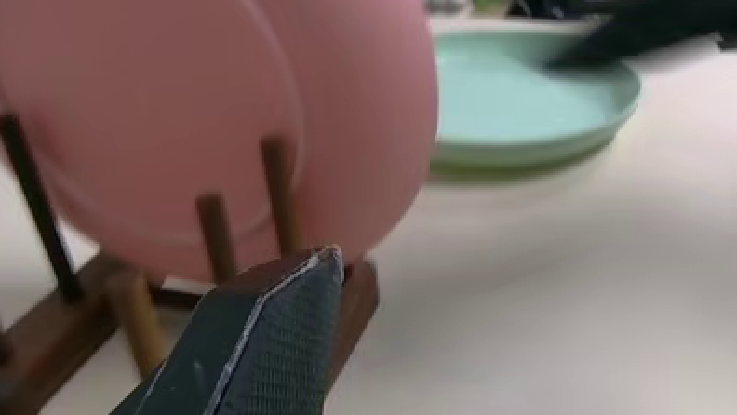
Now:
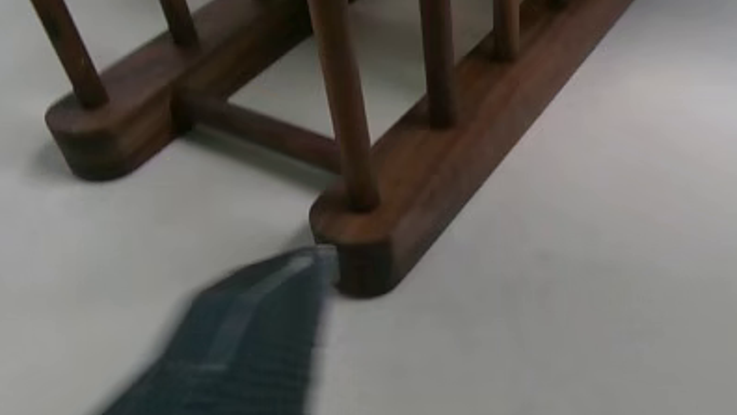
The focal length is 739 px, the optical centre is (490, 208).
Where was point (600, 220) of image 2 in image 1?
out of view
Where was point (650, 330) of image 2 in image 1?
out of view
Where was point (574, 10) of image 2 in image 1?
hidden
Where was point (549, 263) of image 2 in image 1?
out of view
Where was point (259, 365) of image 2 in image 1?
on the gripper
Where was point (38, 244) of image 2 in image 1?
out of view
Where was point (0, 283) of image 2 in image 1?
out of view
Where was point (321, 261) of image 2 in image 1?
on the gripper
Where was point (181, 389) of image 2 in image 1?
on the gripper
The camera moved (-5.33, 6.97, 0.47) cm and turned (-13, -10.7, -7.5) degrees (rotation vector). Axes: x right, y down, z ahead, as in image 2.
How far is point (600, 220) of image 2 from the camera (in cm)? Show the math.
Same point in image 1: out of view, so can't triangulate
Depth by eye ≈ 19.4 cm
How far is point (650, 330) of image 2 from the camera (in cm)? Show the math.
Same point in image 1: out of view, so can't triangulate
Depth by eye ≈ 16.7 cm
